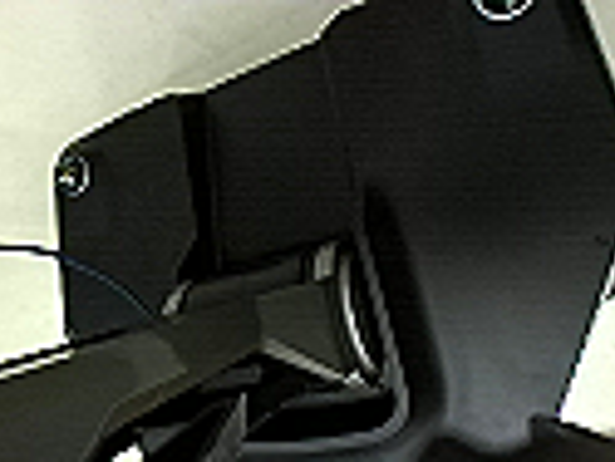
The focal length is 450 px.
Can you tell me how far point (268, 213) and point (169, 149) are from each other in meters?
0.15

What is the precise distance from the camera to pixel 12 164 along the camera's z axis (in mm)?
1025

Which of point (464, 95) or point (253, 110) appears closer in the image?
point (464, 95)

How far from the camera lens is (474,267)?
1.234 ft

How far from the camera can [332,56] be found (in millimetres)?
447

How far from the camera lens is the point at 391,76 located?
1.386ft

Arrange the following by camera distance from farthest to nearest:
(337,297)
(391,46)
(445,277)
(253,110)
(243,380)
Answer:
1. (253,110)
2. (391,46)
3. (445,277)
4. (337,297)
5. (243,380)

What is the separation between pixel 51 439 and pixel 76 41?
3.295 feet

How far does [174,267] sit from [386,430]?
0.948ft

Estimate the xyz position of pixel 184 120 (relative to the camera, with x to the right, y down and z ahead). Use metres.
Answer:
(-0.148, -0.134, 0.541)

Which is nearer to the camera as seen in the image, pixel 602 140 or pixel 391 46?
pixel 602 140

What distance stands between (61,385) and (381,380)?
0.851ft

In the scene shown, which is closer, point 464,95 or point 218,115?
point 464,95

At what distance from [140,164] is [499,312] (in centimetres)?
43.7

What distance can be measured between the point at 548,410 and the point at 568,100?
257 mm

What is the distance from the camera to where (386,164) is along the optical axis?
1.350ft

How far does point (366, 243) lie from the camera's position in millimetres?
374

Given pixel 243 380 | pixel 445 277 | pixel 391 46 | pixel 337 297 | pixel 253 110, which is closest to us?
pixel 243 380

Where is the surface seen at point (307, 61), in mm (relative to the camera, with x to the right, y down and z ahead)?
(0, -196, 512)

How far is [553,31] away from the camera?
1.247ft

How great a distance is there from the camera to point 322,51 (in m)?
0.50

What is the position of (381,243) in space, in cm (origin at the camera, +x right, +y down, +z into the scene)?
(6.6, 1.1, 39.8)

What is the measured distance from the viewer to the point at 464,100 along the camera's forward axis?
400 millimetres
